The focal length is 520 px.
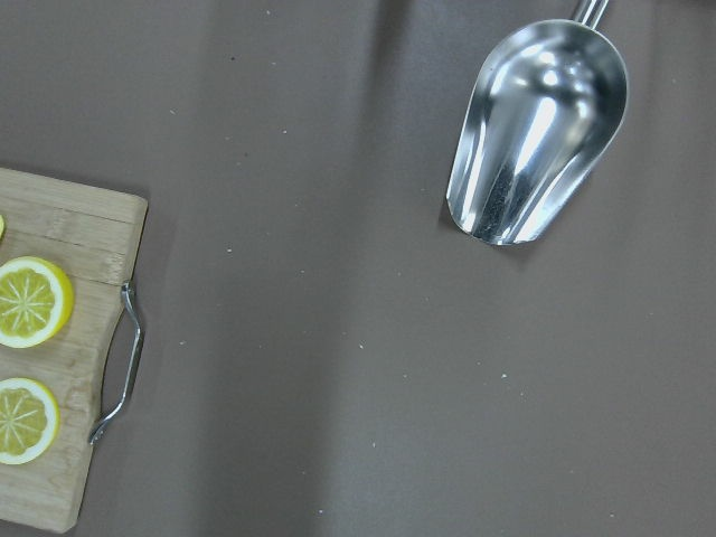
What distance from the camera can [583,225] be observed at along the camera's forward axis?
371 mm

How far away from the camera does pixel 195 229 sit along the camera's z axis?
1.242ft

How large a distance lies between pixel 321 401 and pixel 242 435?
0.062 m

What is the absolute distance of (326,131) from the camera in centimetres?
38.1

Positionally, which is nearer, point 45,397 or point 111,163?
point 45,397

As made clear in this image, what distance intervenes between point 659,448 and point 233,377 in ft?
0.996

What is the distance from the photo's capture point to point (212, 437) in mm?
369

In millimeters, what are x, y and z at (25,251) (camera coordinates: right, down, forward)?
(-236, -11, 365)

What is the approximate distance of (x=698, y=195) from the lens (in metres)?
0.370

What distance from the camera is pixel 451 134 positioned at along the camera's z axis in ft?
1.240

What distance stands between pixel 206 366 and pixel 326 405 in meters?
0.091

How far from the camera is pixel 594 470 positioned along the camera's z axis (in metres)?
0.360

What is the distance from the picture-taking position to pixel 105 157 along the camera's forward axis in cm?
38.4

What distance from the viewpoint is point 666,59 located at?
0.377 m

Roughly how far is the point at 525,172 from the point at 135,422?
0.325m

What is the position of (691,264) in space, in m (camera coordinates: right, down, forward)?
(0.237, -0.002, 0.367)

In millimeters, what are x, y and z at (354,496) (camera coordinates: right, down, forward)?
(-4, 161, 363)

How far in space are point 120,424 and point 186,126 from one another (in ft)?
0.727

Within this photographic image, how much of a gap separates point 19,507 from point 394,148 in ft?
1.193
